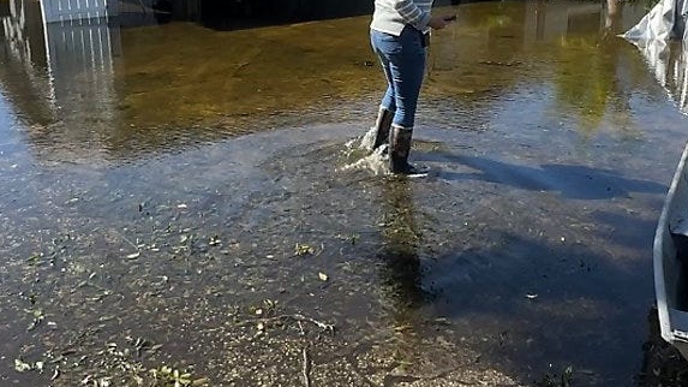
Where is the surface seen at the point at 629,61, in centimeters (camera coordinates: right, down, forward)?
(386, -180, 910)

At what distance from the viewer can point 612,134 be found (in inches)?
245

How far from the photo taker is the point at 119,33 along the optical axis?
1101cm

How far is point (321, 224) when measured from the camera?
14.4 feet

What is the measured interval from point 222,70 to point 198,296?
18.0 ft

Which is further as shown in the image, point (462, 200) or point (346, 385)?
point (462, 200)

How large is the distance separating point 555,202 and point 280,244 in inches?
77.7

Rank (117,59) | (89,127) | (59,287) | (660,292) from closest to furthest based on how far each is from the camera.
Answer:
(660,292) < (59,287) < (89,127) < (117,59)

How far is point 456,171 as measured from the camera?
5282mm

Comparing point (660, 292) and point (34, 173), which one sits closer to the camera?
point (660, 292)

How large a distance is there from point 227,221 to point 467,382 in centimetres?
201

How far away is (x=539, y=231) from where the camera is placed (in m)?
4.36

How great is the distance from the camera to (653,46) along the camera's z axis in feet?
33.1

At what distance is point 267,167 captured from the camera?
5323mm

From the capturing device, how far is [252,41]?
33.9 ft

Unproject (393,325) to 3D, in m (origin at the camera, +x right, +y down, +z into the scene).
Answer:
(0.24, 0.63, 3.40)

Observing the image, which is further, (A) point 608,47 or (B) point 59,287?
(A) point 608,47

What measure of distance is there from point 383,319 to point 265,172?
2098 mm

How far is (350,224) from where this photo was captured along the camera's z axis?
4.40 metres

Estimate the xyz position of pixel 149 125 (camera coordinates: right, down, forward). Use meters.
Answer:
(-1.85, -0.66, 6.41)

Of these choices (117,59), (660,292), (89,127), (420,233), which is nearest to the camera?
(660,292)

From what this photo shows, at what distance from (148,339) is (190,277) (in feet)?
1.88

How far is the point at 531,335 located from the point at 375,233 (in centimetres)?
126
